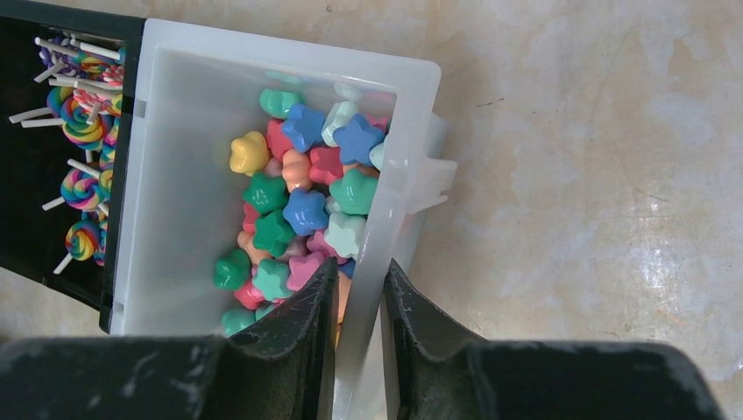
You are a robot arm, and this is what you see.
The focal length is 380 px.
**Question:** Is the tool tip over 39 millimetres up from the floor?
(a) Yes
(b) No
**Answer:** a

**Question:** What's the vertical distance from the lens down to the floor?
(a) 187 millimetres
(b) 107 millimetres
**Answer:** a

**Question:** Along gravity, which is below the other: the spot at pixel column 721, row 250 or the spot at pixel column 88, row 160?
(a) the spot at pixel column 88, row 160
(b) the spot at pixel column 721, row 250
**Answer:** b

